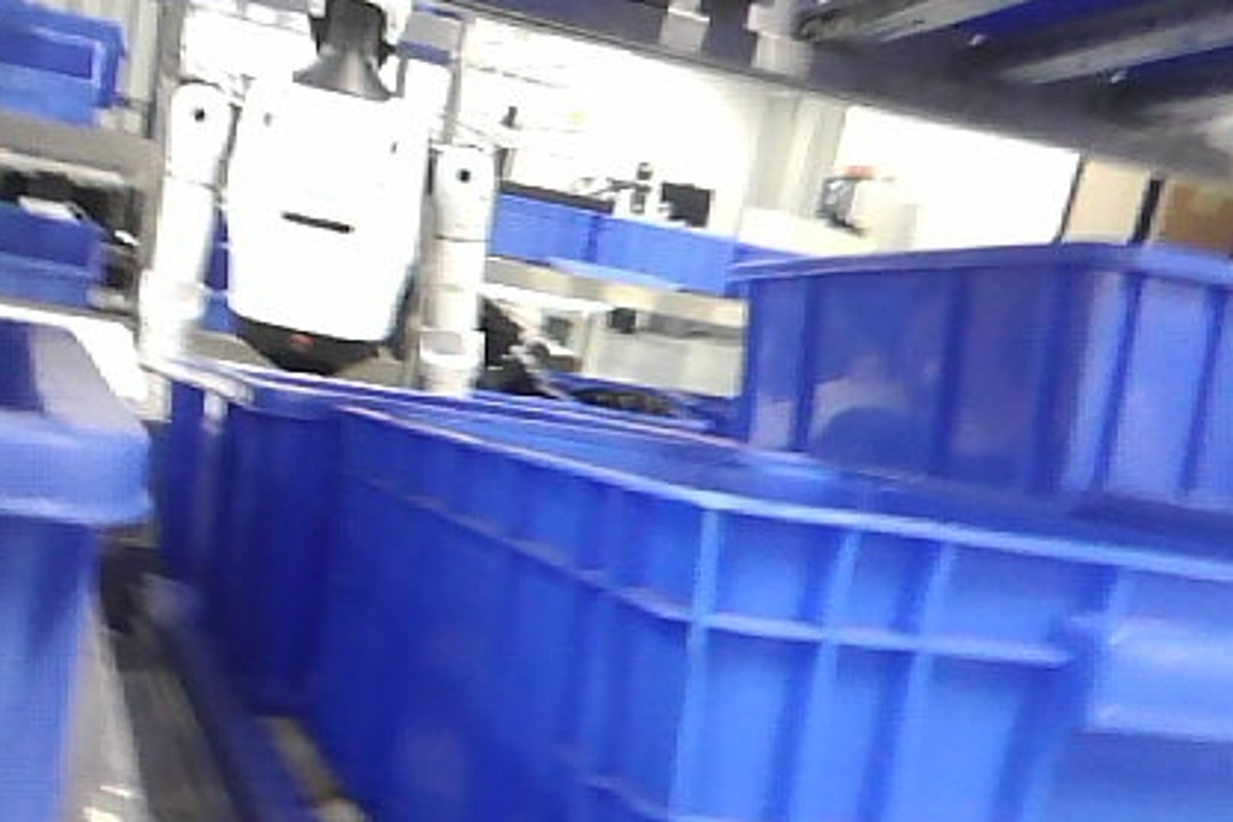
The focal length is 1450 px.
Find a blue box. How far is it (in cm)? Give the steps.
Location: (1086, 371)
Edge pixels: (1100, 493), (1126, 246)
Apparent size = √((1126 - 1100)² + (493 - 246)²) = 248 px
True size ≈ 15.3 cm
Depth = focal length × true size / apparent size = 1450 × 15.3 / 248 = 89.5 cm
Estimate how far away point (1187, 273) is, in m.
0.870
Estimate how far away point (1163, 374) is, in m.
0.854
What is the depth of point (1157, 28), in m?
0.953
